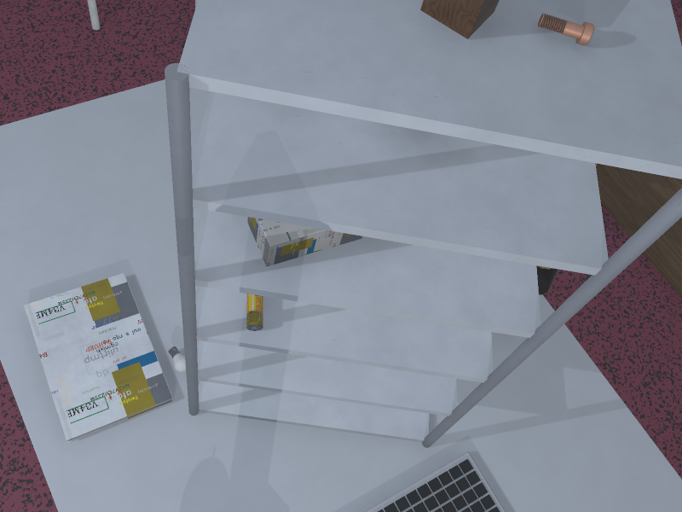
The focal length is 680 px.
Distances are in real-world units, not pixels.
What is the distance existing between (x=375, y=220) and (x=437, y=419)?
1.932ft

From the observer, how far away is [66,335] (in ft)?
3.275

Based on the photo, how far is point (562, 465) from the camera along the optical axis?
1.044 metres

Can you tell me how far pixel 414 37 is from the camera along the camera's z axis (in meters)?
0.461

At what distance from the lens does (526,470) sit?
1.030m

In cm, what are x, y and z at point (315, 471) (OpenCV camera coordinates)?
(-3.6, 31.1, 97.6)

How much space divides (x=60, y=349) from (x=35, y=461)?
0.935 meters

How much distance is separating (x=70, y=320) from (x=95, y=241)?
0.148m

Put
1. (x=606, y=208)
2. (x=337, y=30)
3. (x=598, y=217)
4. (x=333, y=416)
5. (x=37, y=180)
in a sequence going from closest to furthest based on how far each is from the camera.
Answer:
1. (x=337, y=30)
2. (x=598, y=217)
3. (x=333, y=416)
4. (x=37, y=180)
5. (x=606, y=208)

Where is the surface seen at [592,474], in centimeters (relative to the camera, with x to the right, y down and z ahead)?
(38.8, 33.8, 104.5)

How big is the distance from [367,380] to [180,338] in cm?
31.7

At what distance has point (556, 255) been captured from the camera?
0.557m

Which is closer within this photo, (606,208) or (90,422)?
(90,422)

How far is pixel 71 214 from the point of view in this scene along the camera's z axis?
3.659ft

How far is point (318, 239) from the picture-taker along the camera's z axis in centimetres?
65.3

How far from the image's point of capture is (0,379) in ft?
6.013

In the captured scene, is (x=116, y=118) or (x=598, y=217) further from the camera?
(x=116, y=118)
